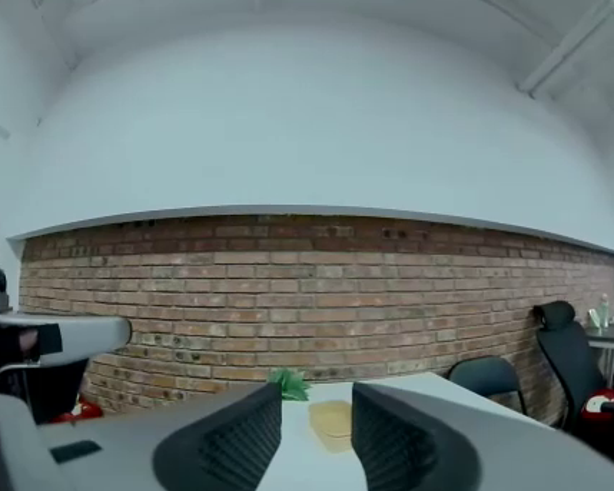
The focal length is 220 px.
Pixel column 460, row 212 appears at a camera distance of 0.80 m.
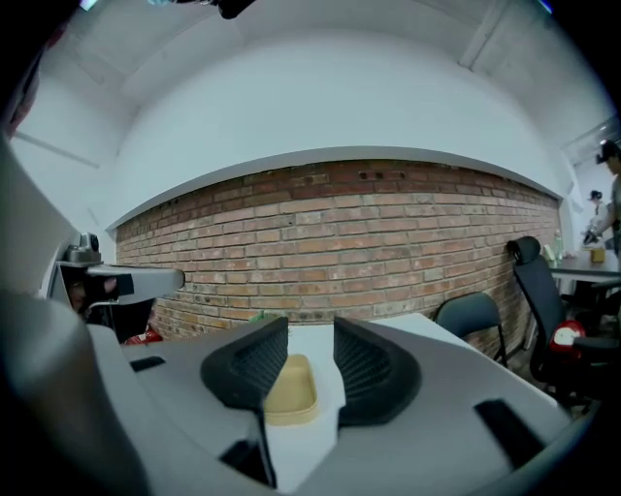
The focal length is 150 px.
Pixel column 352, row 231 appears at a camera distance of 0.58 m.
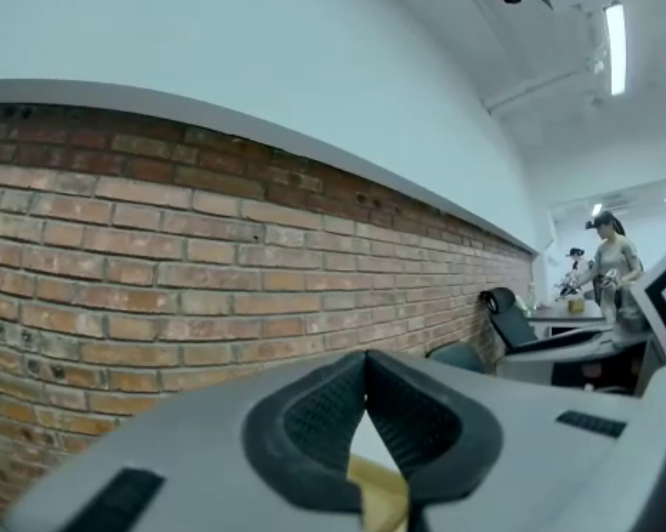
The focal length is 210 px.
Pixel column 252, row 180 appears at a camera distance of 0.53 m.
